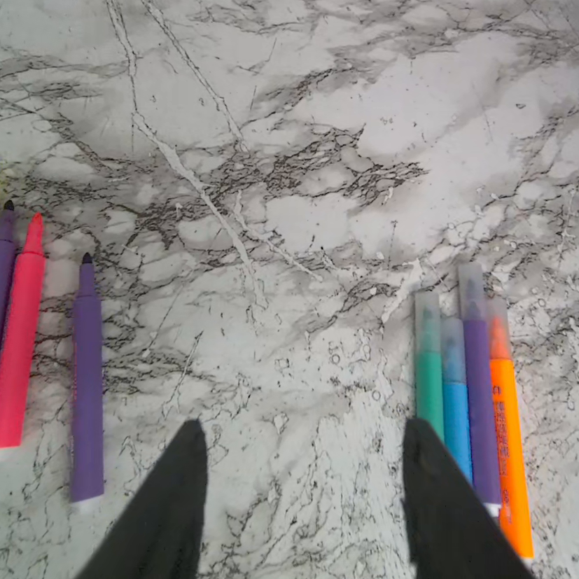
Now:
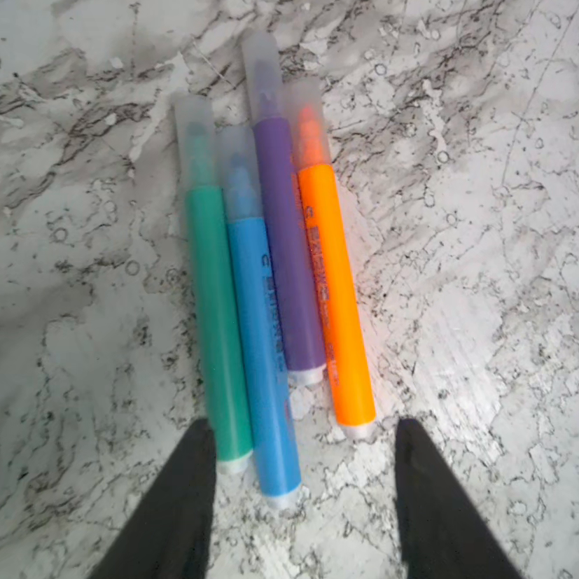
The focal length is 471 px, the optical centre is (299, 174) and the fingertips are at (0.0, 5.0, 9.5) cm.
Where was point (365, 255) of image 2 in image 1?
[526, 432]
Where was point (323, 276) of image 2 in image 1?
[504, 438]
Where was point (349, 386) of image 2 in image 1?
[518, 526]
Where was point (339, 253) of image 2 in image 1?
[515, 425]
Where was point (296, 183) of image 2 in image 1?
[490, 368]
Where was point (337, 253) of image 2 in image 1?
[514, 425]
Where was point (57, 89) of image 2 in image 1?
[344, 263]
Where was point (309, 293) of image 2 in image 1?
[493, 448]
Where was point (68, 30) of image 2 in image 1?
[355, 228]
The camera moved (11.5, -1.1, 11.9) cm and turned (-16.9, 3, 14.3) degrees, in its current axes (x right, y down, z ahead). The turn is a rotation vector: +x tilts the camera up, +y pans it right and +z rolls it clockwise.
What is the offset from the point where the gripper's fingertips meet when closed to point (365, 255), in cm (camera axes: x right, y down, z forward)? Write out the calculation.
Match in image 1: (526, 432)
Lens distortion: small
Without the rotation = (526, 432) rotated by (16.9, -3, -14.3) degrees = (512, 218)
Disparity in x = 512 - 365 = 147 px
Pixels from centre = 512 - 299 = 213 px
Depth = (focal length × move right - pixels from centre × move ahead) / disparity = (471 × 11.5 - 213 × 11.9) / 147 = (5416.5 - 2534.7) / 147 = 2881.8 / 147 = 19.6 cm
Right of the camera ≈ 2.8 cm
Down from the camera ≈ 3.2 cm
Offset = (right, down, depth) - fingertips = (2.8, 3.2, 19.6) - (0.0, 5.0, 9.5) = (2.8, -1.8, 10.1) cm
Between the fingers? no
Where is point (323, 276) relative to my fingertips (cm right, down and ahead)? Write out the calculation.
Match in image 1: (504, 438)
Lens distortion: small
Without the rotation = (504, 438) rotated by (16.9, -3, -14.3) degrees = (494, 228)
Disparity in x = 494 - 323 = 171 px
Pixels from centre = 494 - 299 = 195 px
Depth = (focal length × move right - pixels from centre × move ahead) / disparity = (471 × 11.5 - 195 × 11.9) / 171 = (5416.5 - 2320.5) / 171 = 3096 / 171 = 18.1 cm
Right of the camera ≈ 0.9 cm
Down from the camera ≈ 3.7 cm
Offset = (right, down, depth) - fingertips = (0.9, 3.7, 18.1) - (0.0, 5.0, 9.5) = (0.9, -1.3, 8.6) cm
Between the fingers? no
